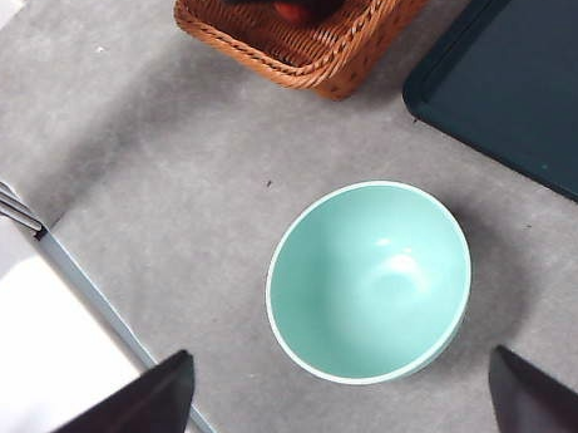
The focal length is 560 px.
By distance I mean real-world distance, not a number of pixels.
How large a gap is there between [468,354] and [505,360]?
23.0cm

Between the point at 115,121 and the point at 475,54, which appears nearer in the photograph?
the point at 475,54

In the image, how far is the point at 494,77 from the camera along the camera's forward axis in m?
0.40

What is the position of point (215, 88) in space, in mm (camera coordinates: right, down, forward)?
(-66, -116, 524)

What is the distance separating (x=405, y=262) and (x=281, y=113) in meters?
0.18

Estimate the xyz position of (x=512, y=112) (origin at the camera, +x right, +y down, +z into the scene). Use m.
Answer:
(0.152, -0.071, 0.377)

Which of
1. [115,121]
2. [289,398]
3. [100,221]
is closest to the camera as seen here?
[289,398]

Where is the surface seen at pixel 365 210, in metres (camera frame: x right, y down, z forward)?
(0.048, -0.004, 0.353)

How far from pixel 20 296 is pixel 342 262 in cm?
30.1

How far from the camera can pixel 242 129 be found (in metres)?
0.48

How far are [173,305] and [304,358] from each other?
148mm

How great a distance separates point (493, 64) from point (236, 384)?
11.37 inches

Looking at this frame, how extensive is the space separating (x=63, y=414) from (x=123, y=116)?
0.901ft

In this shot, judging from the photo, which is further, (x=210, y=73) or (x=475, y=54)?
(x=210, y=73)

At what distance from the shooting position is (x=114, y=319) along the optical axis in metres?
0.47

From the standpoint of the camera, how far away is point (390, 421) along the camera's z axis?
1.069ft

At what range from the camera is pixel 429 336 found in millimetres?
323

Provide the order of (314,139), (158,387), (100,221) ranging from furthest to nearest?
(100,221), (314,139), (158,387)

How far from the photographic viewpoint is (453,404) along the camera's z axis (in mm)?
314

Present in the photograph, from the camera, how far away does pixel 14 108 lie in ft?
2.13

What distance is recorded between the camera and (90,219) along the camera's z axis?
51.5 cm

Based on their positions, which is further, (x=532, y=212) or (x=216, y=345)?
(x=216, y=345)

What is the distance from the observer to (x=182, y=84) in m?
0.55
